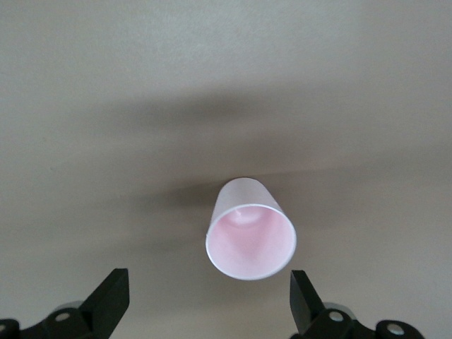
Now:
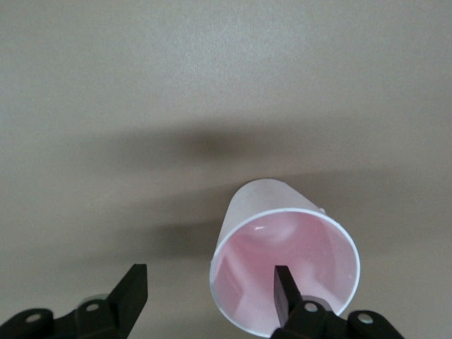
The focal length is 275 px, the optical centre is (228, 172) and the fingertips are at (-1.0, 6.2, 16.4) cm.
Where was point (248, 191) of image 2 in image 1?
[233, 187]
